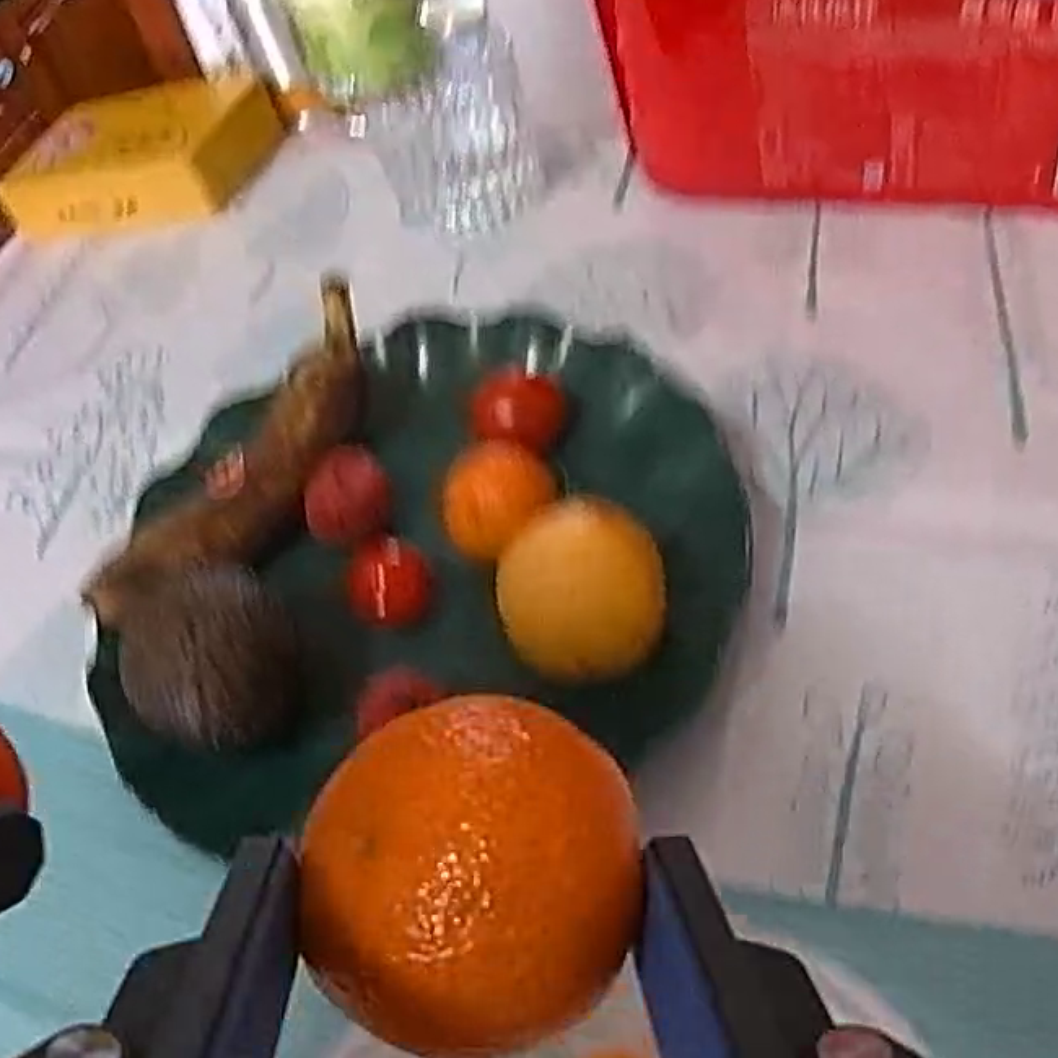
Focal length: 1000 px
Query: Is the yellow fruit located at (x=583, y=588) narrower than 9 centimetres or not?
Result: yes
Query: To be at the yellow fruit located at (x=583, y=588), must the small orange fruit located at (x=474, y=845) go farther from the camera or closer to it?
Result: farther
Query: In image coordinates, must the small orange fruit located at (x=474, y=845) move up or down to reach the yellow fruit located at (x=583, y=588)?
Result: up
